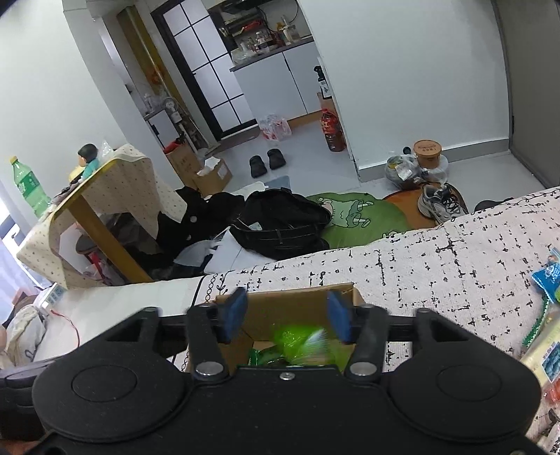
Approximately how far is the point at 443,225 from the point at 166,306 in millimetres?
484

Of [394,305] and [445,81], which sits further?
[445,81]

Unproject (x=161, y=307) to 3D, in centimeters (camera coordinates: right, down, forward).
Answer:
(-24.0, 14.6, 44.1)

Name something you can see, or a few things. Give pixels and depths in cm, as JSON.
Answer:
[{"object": "bright green blurred snack packet", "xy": [303, 341], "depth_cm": 24.9}]

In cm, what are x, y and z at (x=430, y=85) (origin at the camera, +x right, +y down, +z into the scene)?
(65.6, -66.4, 93.1)

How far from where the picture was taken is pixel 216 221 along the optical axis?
1334 millimetres

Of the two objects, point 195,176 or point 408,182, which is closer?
point 408,182

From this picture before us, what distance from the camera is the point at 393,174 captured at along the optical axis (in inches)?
42.59

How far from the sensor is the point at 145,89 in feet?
7.58

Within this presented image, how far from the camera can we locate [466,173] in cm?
104.5

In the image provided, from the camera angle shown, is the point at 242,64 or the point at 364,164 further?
the point at 242,64

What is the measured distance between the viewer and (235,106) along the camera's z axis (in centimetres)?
272.0

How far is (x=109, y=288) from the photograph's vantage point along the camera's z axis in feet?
1.87

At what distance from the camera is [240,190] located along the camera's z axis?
1708mm

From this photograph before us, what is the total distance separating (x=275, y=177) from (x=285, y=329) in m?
1.50

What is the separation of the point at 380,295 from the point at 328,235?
795 mm

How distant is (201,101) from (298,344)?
10.174 feet

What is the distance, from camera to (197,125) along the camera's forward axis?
2.81 meters
